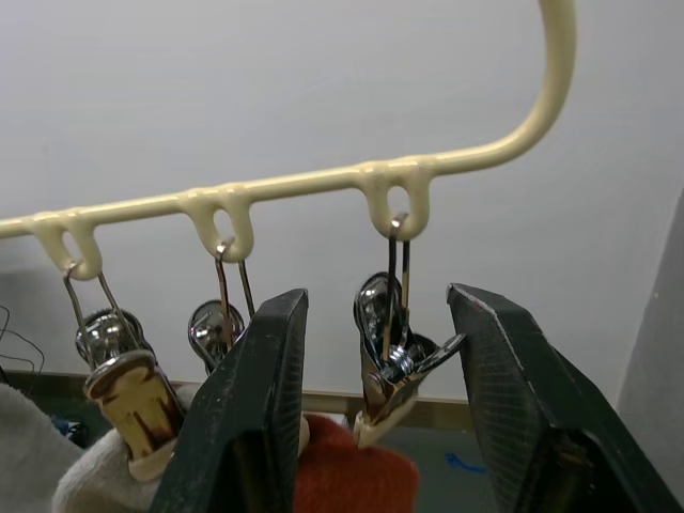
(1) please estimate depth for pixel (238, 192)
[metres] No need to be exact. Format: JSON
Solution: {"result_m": 0.11}
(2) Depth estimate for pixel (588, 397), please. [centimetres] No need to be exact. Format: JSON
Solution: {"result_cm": 6}
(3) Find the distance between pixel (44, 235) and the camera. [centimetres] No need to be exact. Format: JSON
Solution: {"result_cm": 12}
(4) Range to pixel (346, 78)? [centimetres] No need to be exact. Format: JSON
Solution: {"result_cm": 72}
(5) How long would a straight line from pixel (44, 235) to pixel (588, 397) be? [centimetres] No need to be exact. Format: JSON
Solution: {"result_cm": 14}
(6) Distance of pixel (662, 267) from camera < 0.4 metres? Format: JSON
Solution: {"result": false}
